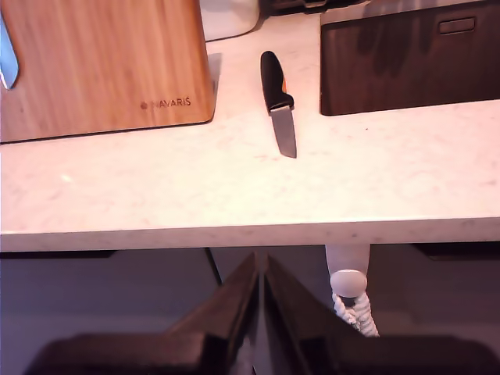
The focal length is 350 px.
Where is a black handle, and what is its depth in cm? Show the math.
Location: (276, 98)
Endpoints: (262, 83), (284, 77)
Size in the image = √((284 − 262)² + (83 − 77)²) = 23 px
Actual size ≈ 2.2 cm
Distance = focal length × actual size / size in the image = 350 × 2.2 / 23 = 33.5 cm
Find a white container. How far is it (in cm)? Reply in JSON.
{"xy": [228, 19], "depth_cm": 55.2}
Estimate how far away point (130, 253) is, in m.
0.231
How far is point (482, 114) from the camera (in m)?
0.256
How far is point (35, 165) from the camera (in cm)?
31.7
